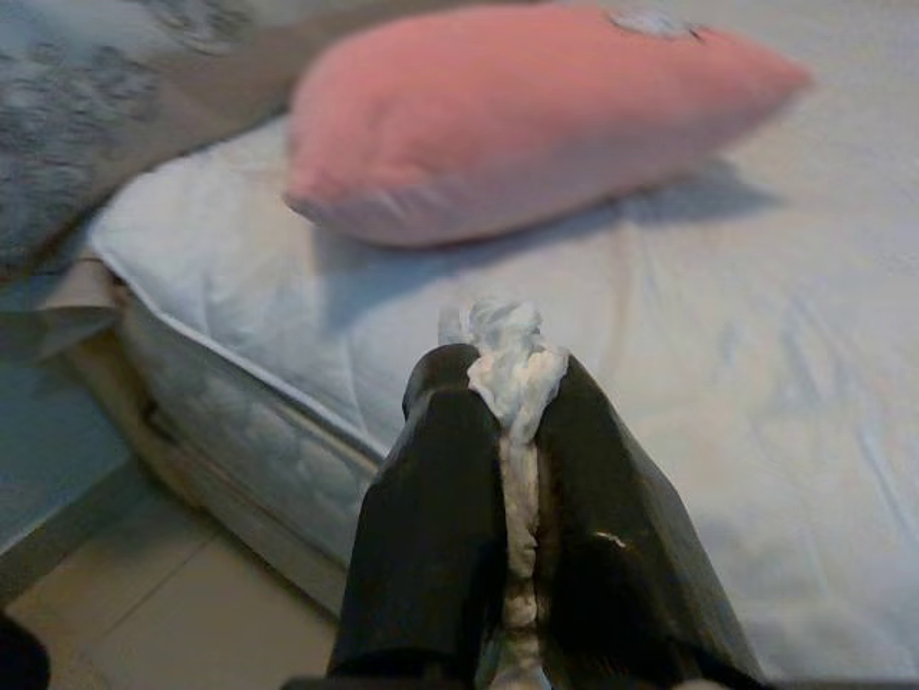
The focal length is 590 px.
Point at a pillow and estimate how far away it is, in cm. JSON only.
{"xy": [533, 107], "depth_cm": 42.7}
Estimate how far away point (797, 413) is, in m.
0.367
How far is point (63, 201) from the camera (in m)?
0.571
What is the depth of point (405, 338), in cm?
45.5
